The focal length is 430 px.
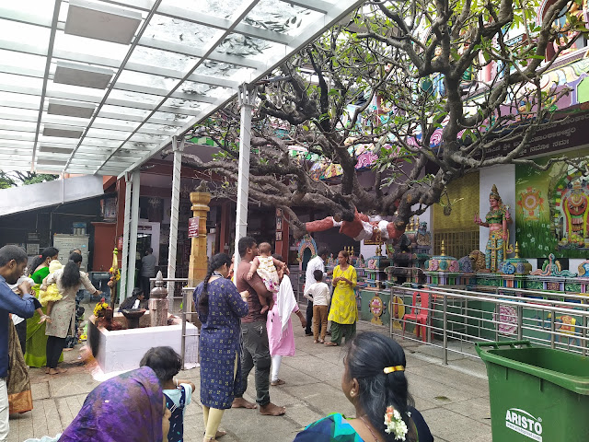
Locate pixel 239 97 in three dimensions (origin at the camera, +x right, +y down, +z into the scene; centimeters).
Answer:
(-75, -170, 591)

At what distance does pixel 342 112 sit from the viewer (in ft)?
27.0

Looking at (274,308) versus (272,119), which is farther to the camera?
(272,119)

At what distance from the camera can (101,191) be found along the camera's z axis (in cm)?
1407

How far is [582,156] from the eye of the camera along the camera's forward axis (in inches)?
348

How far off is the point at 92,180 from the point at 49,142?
18.5 ft

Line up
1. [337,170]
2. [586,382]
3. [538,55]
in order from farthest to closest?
[337,170] > [538,55] > [586,382]

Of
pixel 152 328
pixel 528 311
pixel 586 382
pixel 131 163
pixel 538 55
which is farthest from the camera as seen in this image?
pixel 131 163

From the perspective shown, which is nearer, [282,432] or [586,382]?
[586,382]

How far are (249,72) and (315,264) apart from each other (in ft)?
12.6

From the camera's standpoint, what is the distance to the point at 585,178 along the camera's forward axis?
8.69 metres

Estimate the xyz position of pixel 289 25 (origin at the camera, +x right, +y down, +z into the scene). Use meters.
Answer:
(-0.06, -2.13, 4.67)

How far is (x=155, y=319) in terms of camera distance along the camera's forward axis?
6375mm

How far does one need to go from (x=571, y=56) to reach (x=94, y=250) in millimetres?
14954

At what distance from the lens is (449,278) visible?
9.03 m

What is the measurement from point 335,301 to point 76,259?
4.09 metres

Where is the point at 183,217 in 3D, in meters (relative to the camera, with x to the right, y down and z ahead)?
(-4.62, -0.13, 17.89)

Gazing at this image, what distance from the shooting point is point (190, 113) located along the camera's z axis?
280 inches

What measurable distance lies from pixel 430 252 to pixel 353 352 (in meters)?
11.1

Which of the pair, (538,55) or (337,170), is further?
(337,170)

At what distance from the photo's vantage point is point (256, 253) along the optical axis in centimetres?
437

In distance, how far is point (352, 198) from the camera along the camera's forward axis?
8.20 metres

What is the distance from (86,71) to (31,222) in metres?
12.1
